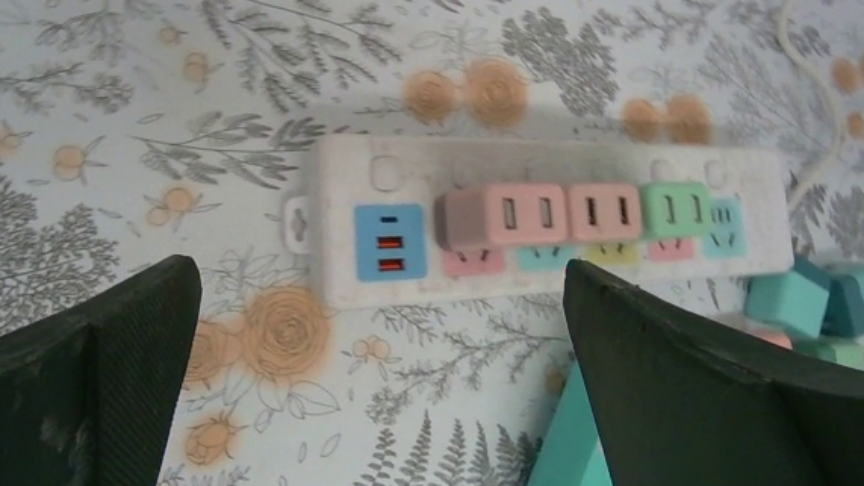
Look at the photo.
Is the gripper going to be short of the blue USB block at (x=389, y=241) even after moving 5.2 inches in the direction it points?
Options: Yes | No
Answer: No
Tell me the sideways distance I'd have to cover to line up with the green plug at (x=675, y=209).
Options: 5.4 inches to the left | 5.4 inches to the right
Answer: 5.4 inches to the right
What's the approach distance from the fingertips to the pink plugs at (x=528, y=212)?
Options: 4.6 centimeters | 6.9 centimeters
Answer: 6.9 centimeters
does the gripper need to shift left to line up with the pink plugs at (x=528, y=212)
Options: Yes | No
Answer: No
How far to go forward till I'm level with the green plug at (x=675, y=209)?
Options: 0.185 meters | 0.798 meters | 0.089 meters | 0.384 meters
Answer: 0.089 meters
